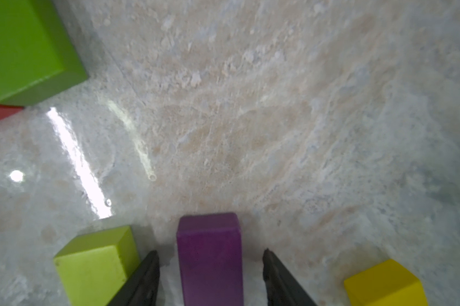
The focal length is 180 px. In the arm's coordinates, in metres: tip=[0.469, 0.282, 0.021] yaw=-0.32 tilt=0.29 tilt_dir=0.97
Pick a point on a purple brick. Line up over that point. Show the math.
Purple brick: pixel (208, 235)
Where the gripper would land: (215, 260)
Offset right in the picture: about -0.004 m
Offset up in the picture: about 0.021 m
Picture right, in the arm's axes = (cos(yaw), sin(yaw)) = (cos(-0.32), sin(-0.32)) = (0.949, -0.315)
Picture up, in the arm's axes = (-sin(yaw), cos(yaw)) = (0.315, 0.949)
Move = offset right * picture right + offset up * picture up = -0.004 * (0.949, -0.315) + 0.021 * (0.315, 0.949) = (0.003, 0.021) m
New position = tip + move = (0.469, 0.282) + (0.003, 0.021) = (0.472, 0.303) m
Distance to move = sqrt(0.003^2 + 0.021^2) = 0.021 m
Lined up already (within 0.02 m)? 0.021 >= 0.02, so no
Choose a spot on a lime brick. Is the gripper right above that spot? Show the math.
Lime brick: pixel (18, 47)
Where the gripper would land: (215, 260)
Offset right in the picture: about -0.070 m
Offset up in the picture: about 0.090 m
Picture right, in the arm's axes = (cos(yaw), sin(yaw)) = (cos(-0.32), sin(-0.32)) = (0.949, -0.315)
Picture up, in the arm's axes = (-sin(yaw), cos(yaw)) = (0.315, 0.949)
Move = offset right * picture right + offset up * picture up = -0.070 * (0.949, -0.315) + 0.090 * (0.315, 0.949) = (-0.038, 0.107) m
New position = tip + move = (0.469, 0.282) + (-0.038, 0.107) = (0.431, 0.389) m
Distance to move = sqrt((-0.038)^2 + 0.107^2) = 0.114 m
Lined up (within 0.02 m)? 0.114 >= 0.02, so no
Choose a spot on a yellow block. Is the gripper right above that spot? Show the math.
Yellow block: pixel (384, 291)
Where the gripper would land: (215, 260)
Offset right in the picture: about 0.085 m
Offset up in the picture: about -0.013 m
Picture right, in the arm's axes = (cos(yaw), sin(yaw)) = (cos(-0.32), sin(-0.32)) = (0.949, -0.315)
Picture up, in the arm's axes = (-sin(yaw), cos(yaw)) = (0.315, 0.949)
Move = offset right * picture right + offset up * picture up = 0.085 * (0.949, -0.315) + (-0.013) * (0.315, 0.949) = (0.077, -0.039) m
New position = tip + move = (0.469, 0.282) + (0.077, -0.039) = (0.546, 0.243) m
Distance to move = sqrt(0.077^2 + (-0.039)^2) = 0.086 m
Lined up (within 0.02 m)? 0.086 >= 0.02, so no
